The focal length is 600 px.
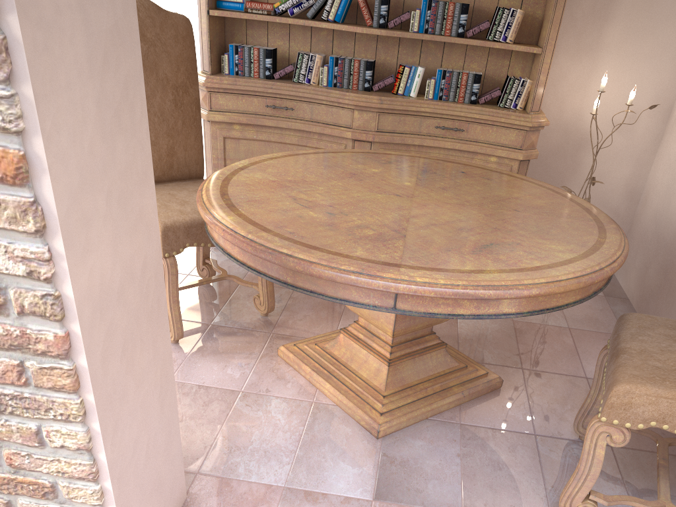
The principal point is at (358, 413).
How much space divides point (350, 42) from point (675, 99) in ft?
5.88

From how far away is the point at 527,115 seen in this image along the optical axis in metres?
3.08

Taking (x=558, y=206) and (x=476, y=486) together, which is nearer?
(x=476, y=486)

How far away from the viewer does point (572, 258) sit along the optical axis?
1795 millimetres

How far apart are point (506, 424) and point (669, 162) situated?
1967 mm

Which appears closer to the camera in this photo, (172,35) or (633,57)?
(172,35)

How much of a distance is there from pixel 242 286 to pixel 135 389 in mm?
1878

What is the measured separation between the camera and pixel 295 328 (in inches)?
112

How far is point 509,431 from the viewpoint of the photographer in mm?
2315

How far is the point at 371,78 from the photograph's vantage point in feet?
10.5

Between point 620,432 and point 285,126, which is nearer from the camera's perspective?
point 620,432

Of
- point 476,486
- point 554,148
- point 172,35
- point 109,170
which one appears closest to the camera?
point 109,170

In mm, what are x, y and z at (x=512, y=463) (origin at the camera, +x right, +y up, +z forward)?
(556, -181, 2154)

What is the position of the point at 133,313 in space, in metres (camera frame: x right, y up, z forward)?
(-0.49, 0.22, 1.31)

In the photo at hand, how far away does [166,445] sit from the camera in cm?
163

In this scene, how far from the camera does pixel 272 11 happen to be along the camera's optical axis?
3.11 m

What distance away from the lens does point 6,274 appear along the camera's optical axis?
3.43ft

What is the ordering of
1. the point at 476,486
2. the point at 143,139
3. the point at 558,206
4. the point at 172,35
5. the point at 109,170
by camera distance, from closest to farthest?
1. the point at 109,170
2. the point at 143,139
3. the point at 476,486
4. the point at 558,206
5. the point at 172,35

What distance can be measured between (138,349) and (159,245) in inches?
9.9

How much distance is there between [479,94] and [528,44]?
0.33 m

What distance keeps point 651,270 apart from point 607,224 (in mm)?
1328

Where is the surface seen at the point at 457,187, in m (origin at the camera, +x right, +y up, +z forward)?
(0.39, 0.88, 2.33)

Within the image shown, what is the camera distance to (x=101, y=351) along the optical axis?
1195 mm
